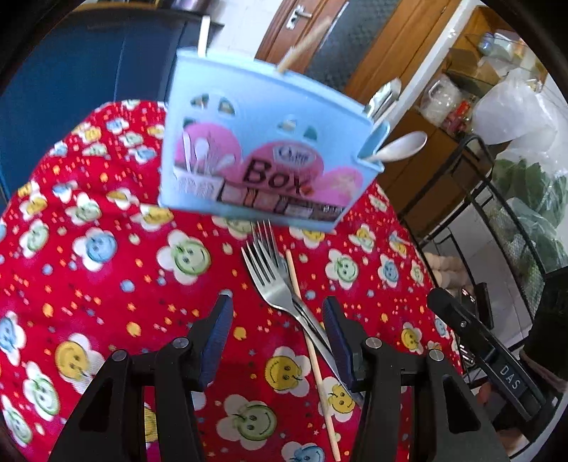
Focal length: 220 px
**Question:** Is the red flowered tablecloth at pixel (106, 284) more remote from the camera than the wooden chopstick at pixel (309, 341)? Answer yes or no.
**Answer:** No

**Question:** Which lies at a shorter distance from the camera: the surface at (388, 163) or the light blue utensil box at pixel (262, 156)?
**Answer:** The light blue utensil box at pixel (262, 156)

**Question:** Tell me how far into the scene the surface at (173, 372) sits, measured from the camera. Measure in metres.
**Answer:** About 0.057 metres

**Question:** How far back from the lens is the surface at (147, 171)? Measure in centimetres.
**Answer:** About 20.6 centimetres

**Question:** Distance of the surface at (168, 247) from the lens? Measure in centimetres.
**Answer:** About 14.8 centimetres

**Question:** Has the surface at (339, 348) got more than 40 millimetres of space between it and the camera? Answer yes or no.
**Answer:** Yes

